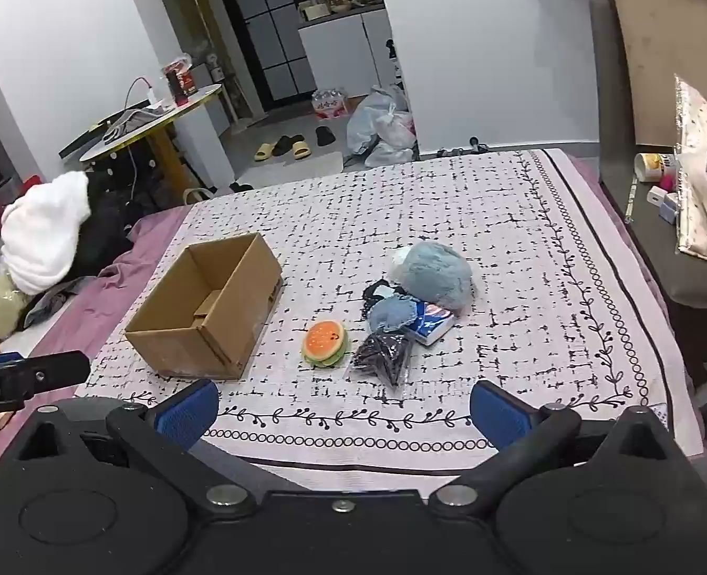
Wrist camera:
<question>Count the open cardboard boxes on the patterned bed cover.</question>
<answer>There is one open cardboard box on the bed cover.</answer>
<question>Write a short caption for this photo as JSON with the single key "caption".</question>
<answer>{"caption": "A cardboard box and a few small items on a patterned bed cover, seen past a black gripper"}</answer>
<question>Range to the point at (587, 140)? Report lengths in mm.</question>
<answer>About 1487 mm.</answer>
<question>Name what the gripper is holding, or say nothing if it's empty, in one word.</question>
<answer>Nothing</answer>
<question>distance from the burger plush near (325, 344) to the point at (587, 140)? Report lengths in mm.</question>
<answer>About 1698 mm.</answer>
<question>Which one is less deep in the scene, the point at (634, 433) or the burger plush near (325, 344)?</question>
<answer>The point at (634, 433).</answer>
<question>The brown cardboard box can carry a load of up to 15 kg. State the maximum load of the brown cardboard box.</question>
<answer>15 kg</answer>
<question>I need to know if the small blue cushion near (392, 314) is closer than 670 mm to the camera. True or false?</question>
<answer>True.</answer>
